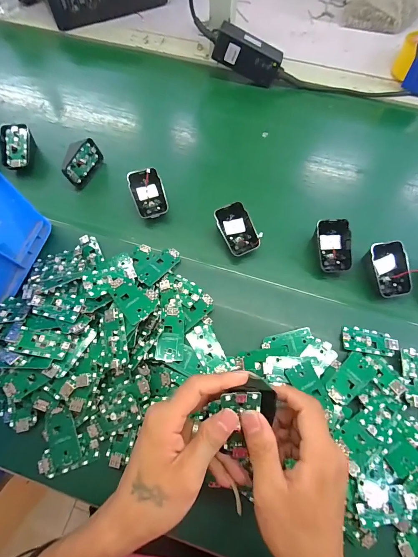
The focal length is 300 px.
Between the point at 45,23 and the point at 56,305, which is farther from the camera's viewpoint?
the point at 45,23

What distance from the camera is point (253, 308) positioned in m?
0.389

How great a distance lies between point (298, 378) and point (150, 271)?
0.222 metres

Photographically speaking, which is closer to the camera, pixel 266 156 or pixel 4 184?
pixel 4 184

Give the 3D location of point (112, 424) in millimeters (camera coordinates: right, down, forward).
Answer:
(-107, 162, 333)

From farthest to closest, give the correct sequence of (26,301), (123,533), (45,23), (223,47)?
(45,23) > (223,47) > (26,301) > (123,533)

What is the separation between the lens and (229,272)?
40.3 cm

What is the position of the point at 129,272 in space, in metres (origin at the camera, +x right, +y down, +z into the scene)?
(-0.101, -0.008, 0.381)

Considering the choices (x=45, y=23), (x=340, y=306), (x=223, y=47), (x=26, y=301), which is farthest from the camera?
(x=45, y=23)

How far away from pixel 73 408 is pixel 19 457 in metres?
0.079

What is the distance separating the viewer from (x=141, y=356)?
335 millimetres

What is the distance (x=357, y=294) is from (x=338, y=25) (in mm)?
596

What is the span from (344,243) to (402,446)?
0.243m

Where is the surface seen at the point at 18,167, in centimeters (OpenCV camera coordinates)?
(-29.6, -17.3, 46.5)

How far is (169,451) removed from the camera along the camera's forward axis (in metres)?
0.221

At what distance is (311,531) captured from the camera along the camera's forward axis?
0.208 meters

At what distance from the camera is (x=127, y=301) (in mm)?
350

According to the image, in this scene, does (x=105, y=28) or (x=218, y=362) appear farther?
(x=105, y=28)

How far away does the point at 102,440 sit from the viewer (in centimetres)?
33.3

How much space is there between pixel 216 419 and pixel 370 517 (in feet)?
0.675

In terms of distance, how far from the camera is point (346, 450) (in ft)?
1.005

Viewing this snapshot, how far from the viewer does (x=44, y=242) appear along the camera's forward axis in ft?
1.345

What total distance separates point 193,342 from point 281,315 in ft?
0.389
